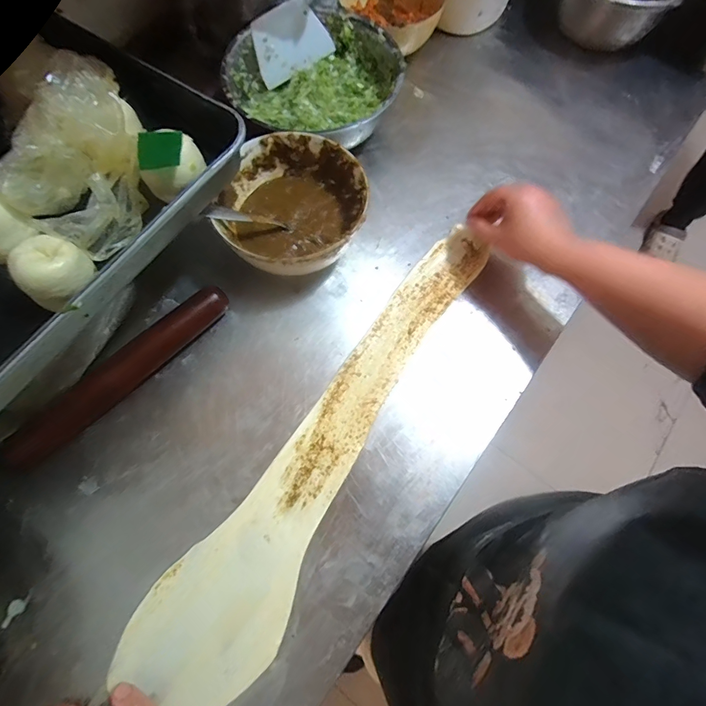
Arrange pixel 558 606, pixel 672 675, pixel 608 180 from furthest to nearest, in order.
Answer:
1. pixel 608 180
2. pixel 558 606
3. pixel 672 675

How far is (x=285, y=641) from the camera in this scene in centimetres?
36.3

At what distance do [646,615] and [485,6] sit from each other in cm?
81.0

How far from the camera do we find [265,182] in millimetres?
500

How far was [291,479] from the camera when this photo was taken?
409 mm

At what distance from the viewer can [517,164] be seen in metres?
0.56

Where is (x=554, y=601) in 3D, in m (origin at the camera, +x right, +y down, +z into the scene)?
(0.109, 0.135, 0.217)

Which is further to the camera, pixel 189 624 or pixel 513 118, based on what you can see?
pixel 513 118

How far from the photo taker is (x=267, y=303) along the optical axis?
0.48 meters

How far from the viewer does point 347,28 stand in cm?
56.6

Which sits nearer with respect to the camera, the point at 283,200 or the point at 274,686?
the point at 274,686

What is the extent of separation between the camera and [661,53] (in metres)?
0.65

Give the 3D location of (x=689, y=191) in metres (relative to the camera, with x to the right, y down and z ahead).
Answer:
(1.128, -0.542, 1.344)

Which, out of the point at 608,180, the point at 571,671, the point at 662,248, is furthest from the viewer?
the point at 662,248

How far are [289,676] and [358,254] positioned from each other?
453mm

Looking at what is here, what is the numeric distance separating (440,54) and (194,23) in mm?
383

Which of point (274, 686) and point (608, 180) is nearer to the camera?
point (274, 686)

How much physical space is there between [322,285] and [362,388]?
0.14 metres

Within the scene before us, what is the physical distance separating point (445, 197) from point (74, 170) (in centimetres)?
43.4

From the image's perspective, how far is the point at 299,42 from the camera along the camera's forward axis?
0.57 metres

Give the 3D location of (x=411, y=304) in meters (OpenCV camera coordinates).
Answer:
(0.072, -0.059, 0.484)

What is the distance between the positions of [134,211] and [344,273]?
9.40 inches

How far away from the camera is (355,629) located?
37.1 cm
